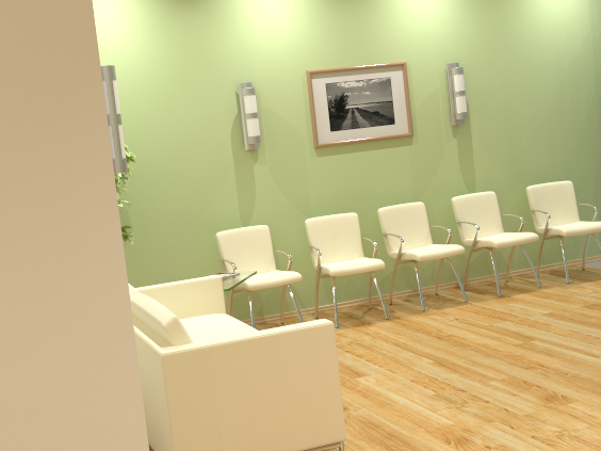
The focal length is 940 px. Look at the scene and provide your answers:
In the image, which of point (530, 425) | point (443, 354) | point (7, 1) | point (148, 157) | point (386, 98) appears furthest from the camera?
point (386, 98)

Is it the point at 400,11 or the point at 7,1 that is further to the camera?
the point at 400,11

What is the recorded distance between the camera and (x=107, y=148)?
149 inches

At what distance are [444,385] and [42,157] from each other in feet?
10.6

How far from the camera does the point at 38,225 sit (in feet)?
12.1

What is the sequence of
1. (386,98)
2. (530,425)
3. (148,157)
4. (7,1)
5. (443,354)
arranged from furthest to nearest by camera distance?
1. (386,98)
2. (148,157)
3. (443,354)
4. (530,425)
5. (7,1)

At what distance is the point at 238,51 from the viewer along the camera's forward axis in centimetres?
819

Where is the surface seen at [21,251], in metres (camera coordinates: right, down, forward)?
(-1.09, 0.10, 3.68)

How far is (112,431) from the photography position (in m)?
3.86

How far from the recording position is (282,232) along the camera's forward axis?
8.44m

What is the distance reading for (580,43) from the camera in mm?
9448

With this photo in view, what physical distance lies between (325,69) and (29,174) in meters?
5.11

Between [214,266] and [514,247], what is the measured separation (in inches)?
112

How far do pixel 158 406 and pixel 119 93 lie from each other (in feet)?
12.8

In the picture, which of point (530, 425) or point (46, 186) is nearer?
point (46, 186)

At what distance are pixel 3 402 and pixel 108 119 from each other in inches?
51.2

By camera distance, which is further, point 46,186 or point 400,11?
point 400,11

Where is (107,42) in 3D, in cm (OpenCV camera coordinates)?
(-160, -152, 778)

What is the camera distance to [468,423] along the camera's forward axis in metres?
5.19

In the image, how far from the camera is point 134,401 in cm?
388

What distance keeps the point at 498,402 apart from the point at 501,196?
13.2 feet

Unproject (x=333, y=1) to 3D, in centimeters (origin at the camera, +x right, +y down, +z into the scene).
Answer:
(29, -201, 848)

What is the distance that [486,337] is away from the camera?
7.04 meters
